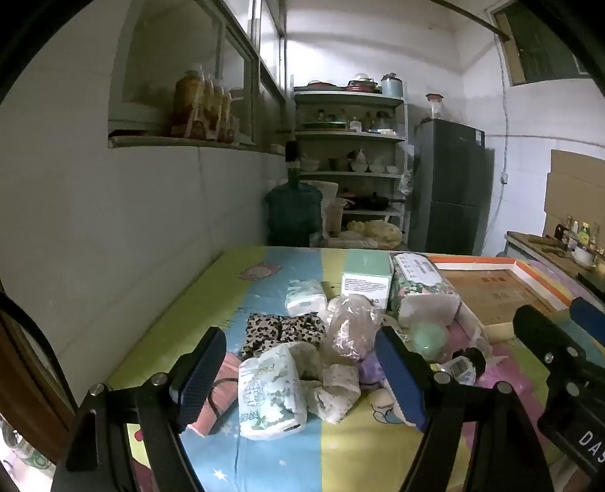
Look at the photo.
depth from camera for the surface at (491, 351)
I need it in mm.
The surface at (491, 351) has a depth from the camera of 188mm.
what is distance of the surface at (317, 254) to the camera
I need it in mm.
The distance between the camera and the surface at (317, 254) comes out to 528mm.
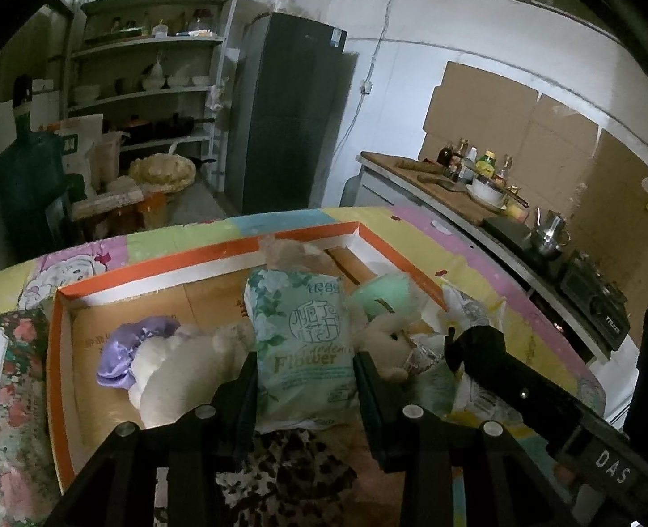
depth from camera for the surface at (248, 398)
I need it in mm.
The surface at (248, 398) has a depth from the camera of 82mm.
what is distance of the surface at (192, 230) to the camera
I need it in mm.
The distance between the camera and the surface at (192, 230) comes out to 280mm.
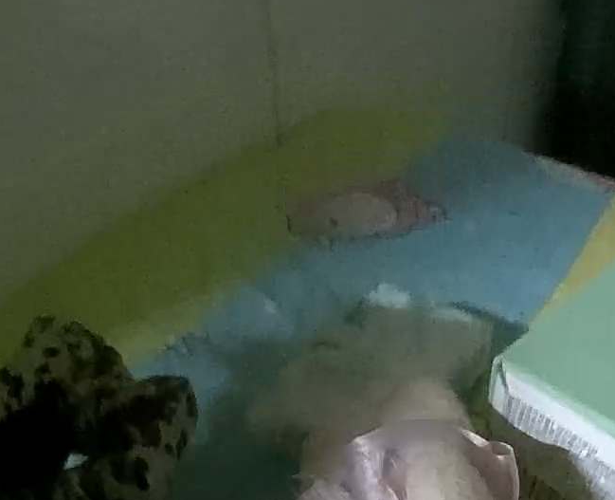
depth from camera for the surface at (243, 145)
I need it in mm.
The surface at (243, 145) has a depth from the camera of 430mm.
what is distance of the surface at (70, 242) to the camera
I need it in mm.
The distance between the camera and the surface at (70, 242) comes out to 338mm.
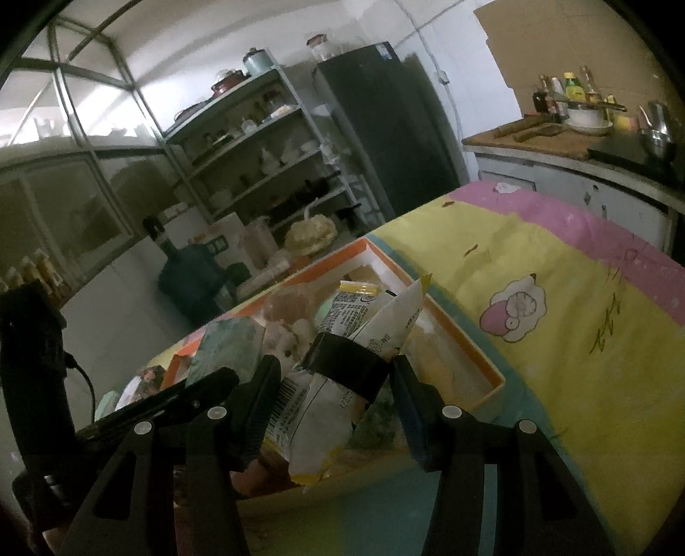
depth from camera for the surface at (335, 481)
I need it in mm.
The surface at (335, 481) has a depth from the camera of 101mm.
what is distance of the surface at (319, 453) to the camera
I need it in mm.
The distance between the camera and the surface at (319, 453) comes out to 92mm.
